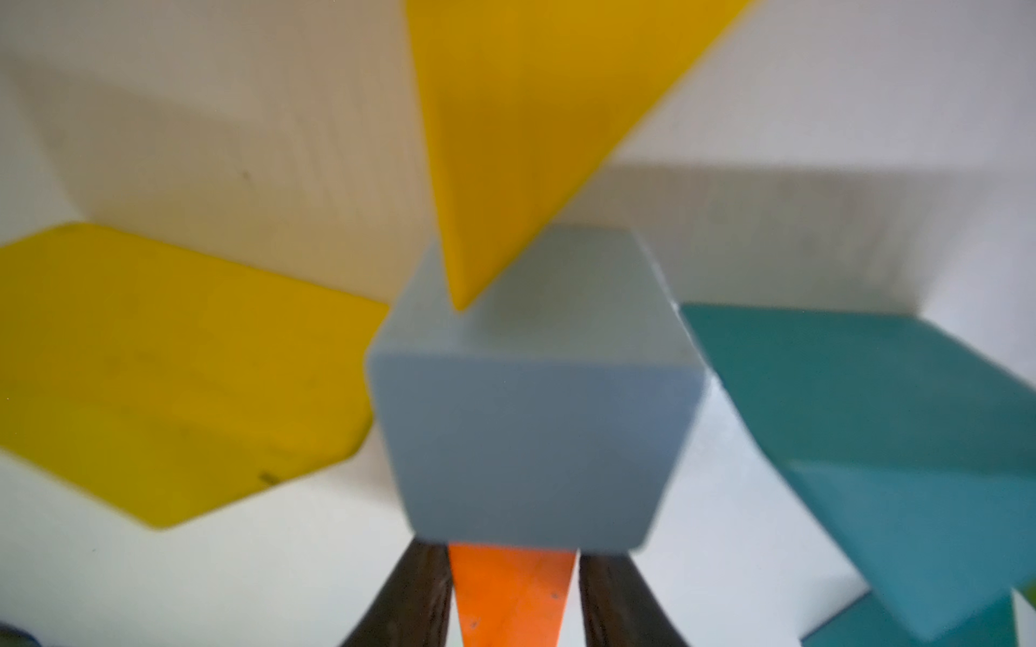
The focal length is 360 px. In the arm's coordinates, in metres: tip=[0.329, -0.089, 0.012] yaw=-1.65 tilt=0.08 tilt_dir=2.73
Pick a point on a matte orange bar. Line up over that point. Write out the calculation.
Matte orange bar: pixel (513, 593)
Going straight down, the gripper lands at: (516, 526)
Gap right in the picture ≈ -0.001 m
Gap up in the picture ≈ -0.005 m
Picture right, in the arm's axes = (cos(yaw), sin(yaw)) = (cos(-1.65), sin(-1.65)) = (-0.079, -0.997)
Picture up, in the arm's axes = (-sin(yaw), cos(yaw)) = (0.997, -0.079)
Move = gap right × picture right + gap up × picture up = -0.001 × (-0.079, -0.997) + (-0.005) × (0.997, -0.079) = (-0.005, 0.001) m
Target = tip + move = (0.329, -0.089) + (-0.005, 0.001) = (0.324, -0.088) m
Distance to move = √((-0.005)² + 0.001²) = 0.005 m
Already lined up (within 0.02 m)? 0.005 < 0.02, so yes
